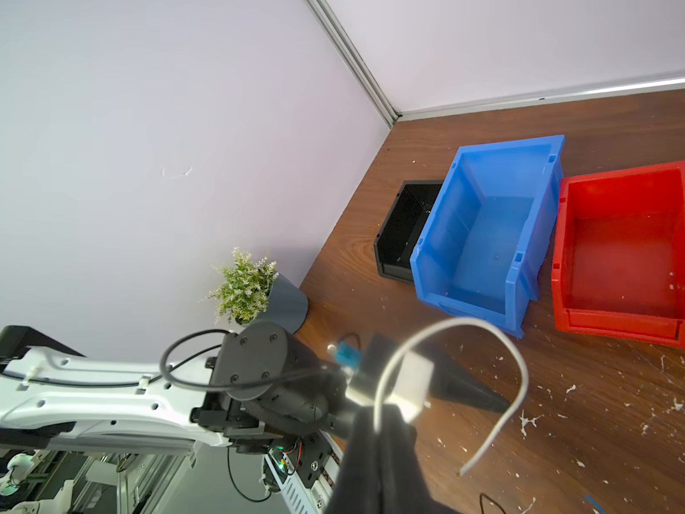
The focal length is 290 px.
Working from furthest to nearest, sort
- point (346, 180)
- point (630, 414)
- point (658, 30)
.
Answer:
point (346, 180), point (658, 30), point (630, 414)

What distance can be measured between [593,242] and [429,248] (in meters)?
0.223

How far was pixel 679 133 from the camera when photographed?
0.370 m

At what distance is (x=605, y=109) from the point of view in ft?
1.504

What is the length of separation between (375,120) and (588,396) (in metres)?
0.775

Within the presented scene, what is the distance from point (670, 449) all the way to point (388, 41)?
0.786 meters

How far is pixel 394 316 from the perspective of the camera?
1.752 ft

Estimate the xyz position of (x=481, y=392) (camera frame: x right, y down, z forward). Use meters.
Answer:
(0.121, 0.110, 0.241)

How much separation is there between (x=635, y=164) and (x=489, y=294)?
27.1cm

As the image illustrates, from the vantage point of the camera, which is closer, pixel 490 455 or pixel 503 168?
pixel 490 455

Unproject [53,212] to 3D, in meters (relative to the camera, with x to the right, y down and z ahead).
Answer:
(-0.485, -0.069, 0.526)

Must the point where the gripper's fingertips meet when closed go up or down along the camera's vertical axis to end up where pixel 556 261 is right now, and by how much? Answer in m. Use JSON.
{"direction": "up", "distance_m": 0.046}

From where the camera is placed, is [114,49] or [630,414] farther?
[114,49]

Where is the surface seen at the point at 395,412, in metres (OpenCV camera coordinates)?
(0.017, 0.045, 0.088)

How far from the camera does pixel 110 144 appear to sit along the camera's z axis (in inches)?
21.53

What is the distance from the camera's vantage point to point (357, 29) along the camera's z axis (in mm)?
683

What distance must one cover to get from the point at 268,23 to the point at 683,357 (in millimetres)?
850

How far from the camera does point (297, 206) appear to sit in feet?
2.552

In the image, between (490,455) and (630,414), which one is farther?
(490,455)

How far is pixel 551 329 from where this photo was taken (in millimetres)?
364

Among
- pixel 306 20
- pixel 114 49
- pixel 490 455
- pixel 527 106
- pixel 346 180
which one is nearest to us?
pixel 490 455

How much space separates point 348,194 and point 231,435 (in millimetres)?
682

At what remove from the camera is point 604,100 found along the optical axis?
1.525 ft

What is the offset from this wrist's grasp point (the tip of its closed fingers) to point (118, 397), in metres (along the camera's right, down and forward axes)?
(-0.206, 0.066, 0.177)

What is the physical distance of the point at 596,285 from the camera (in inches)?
13.85

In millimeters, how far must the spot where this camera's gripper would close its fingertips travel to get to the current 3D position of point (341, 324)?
528

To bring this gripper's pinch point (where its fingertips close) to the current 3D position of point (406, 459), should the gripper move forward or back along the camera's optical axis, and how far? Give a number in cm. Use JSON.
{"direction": "back", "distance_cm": 2.7}
